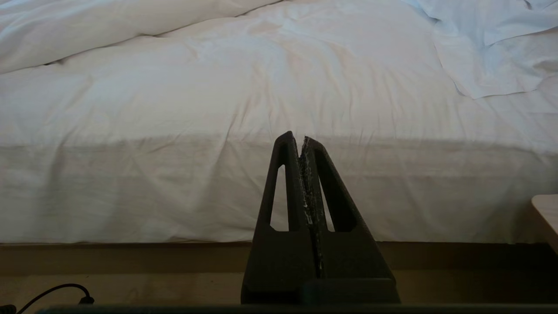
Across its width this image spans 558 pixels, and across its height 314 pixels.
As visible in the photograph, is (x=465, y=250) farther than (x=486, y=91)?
Yes

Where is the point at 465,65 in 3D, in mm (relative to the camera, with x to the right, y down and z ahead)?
(300, -147, 450)

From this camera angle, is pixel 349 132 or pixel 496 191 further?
pixel 496 191

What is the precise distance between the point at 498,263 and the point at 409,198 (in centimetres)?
53.1

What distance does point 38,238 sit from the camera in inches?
19.41

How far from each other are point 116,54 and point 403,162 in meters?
0.540

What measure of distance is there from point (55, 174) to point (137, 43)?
0.298 meters

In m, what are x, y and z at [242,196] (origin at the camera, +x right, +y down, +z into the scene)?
(-0.057, 0.060, 0.427)

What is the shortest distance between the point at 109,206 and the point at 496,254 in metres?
0.890

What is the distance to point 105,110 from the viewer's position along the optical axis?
41.7 centimetres

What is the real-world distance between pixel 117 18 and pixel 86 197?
357 mm

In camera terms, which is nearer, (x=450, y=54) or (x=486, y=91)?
(x=486, y=91)

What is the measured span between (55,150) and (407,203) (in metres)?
0.528

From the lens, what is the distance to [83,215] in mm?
464

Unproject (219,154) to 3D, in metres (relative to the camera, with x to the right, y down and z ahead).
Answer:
(-0.085, -0.003, 0.395)

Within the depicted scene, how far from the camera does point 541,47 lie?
41.6 centimetres

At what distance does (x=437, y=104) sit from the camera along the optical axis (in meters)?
0.396

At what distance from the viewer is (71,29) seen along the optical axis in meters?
0.517

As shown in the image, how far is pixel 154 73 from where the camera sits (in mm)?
478

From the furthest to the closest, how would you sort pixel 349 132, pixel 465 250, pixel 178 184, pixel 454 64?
1. pixel 465 250
2. pixel 454 64
3. pixel 178 184
4. pixel 349 132

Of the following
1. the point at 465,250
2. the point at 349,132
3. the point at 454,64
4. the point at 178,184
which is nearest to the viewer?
the point at 349,132

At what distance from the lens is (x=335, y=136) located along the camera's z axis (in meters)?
0.383

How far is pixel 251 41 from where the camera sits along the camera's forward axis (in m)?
0.556
